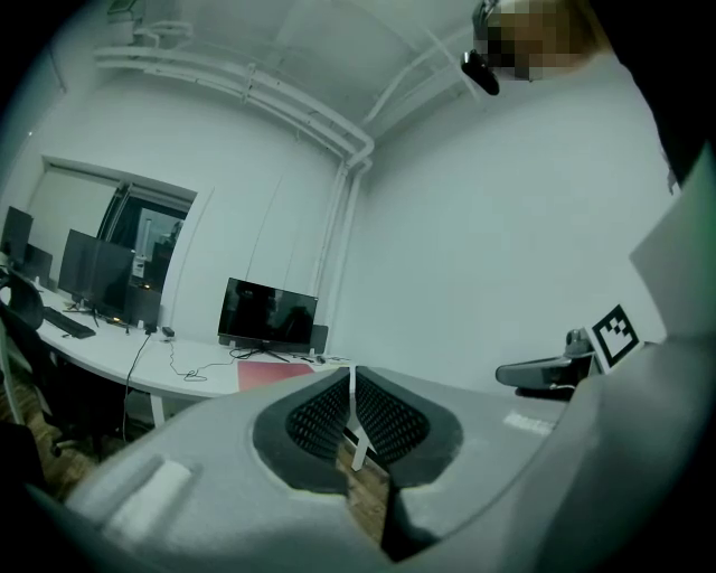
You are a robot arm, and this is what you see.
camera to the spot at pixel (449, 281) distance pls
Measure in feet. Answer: 3.2 feet
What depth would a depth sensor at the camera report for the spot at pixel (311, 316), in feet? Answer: 4.0 feet
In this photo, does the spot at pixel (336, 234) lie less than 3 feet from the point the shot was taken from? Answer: no
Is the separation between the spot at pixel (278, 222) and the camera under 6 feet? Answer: yes
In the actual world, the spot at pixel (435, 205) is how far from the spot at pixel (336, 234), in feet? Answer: 3.1 feet
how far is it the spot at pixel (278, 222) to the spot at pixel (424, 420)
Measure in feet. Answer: 5.1 feet
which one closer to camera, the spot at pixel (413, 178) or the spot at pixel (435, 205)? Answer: the spot at pixel (435, 205)
